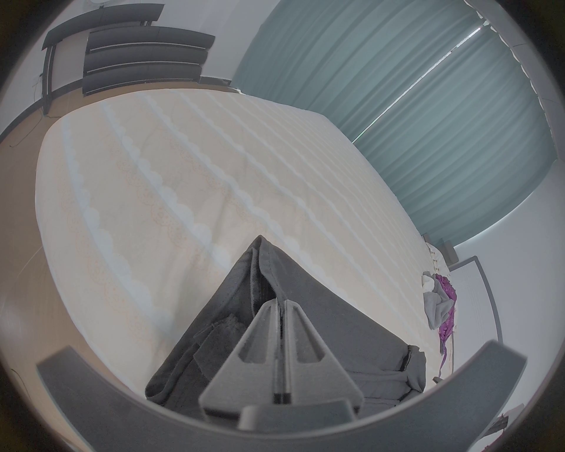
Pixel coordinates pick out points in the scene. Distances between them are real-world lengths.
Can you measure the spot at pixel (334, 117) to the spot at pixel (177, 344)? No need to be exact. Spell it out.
One hundred seventy-seven centimetres.
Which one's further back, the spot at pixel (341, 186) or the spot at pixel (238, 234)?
The spot at pixel (341, 186).
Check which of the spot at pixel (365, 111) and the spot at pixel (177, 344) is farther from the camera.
The spot at pixel (365, 111).
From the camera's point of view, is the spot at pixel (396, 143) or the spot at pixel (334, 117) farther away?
The spot at pixel (334, 117).
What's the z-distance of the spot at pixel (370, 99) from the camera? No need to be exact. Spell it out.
One hundred two centimetres.
